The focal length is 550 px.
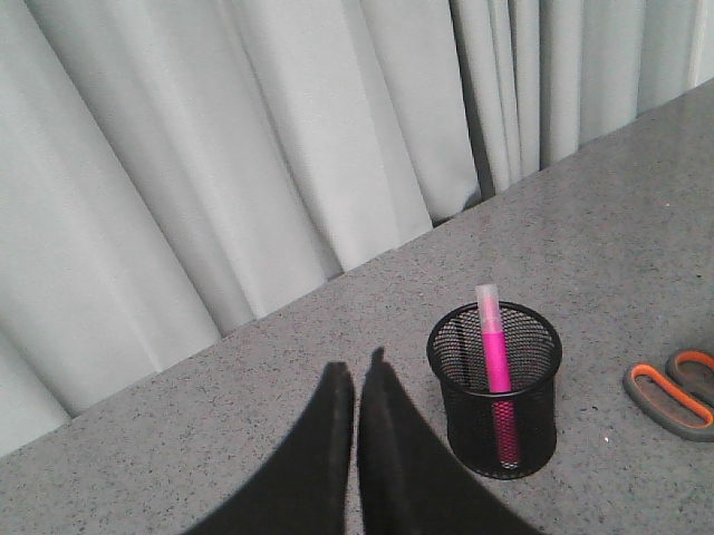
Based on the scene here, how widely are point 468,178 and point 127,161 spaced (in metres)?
0.42

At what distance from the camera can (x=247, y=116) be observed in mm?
508

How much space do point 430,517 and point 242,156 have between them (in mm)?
475

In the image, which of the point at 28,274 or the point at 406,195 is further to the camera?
the point at 406,195

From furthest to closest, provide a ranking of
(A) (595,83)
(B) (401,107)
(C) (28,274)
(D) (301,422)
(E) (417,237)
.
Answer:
1. (A) (595,83)
2. (E) (417,237)
3. (B) (401,107)
4. (C) (28,274)
5. (D) (301,422)

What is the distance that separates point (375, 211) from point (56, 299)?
325 mm

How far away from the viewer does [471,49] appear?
2.044 ft

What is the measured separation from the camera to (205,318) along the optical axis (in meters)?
0.57

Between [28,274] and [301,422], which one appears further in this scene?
[28,274]

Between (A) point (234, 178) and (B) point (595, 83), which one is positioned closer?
(A) point (234, 178)

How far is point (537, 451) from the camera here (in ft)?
1.27

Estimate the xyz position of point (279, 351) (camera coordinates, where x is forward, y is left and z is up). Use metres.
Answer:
(0.552, 0.078, -0.107)

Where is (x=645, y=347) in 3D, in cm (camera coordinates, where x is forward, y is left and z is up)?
(46.8, -24.2, -8.6)

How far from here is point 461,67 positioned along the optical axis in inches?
25.30

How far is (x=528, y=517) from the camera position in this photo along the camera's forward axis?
1.218 feet

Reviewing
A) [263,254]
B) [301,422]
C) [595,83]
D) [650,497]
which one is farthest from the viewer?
[595,83]

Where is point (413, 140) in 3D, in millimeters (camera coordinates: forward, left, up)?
(650, -66, 124)

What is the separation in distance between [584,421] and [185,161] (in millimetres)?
390

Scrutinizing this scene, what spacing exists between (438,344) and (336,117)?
25.8cm

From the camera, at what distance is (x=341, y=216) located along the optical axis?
1.983 feet

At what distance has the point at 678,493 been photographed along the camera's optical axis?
36.4 cm

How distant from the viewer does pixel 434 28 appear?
592mm

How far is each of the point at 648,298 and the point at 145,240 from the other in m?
0.46
